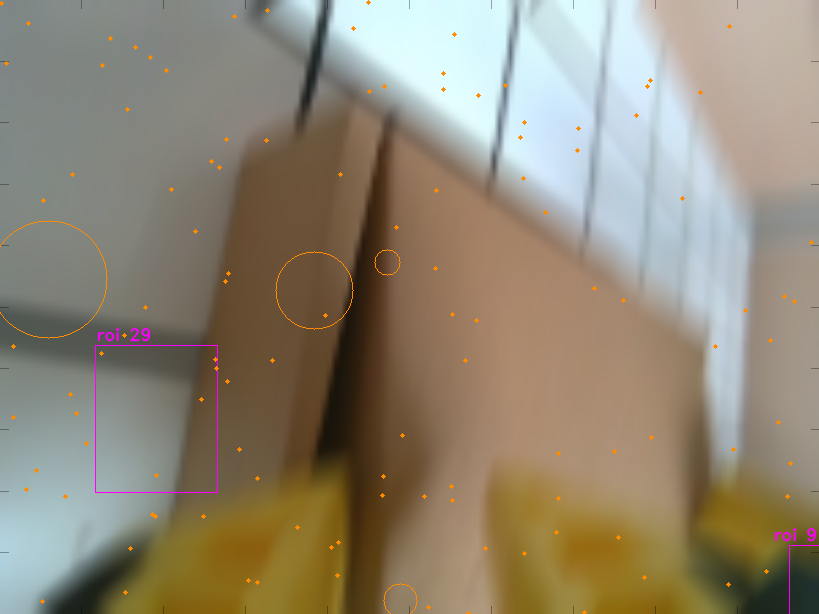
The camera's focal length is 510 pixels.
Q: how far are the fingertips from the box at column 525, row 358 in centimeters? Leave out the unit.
6.0
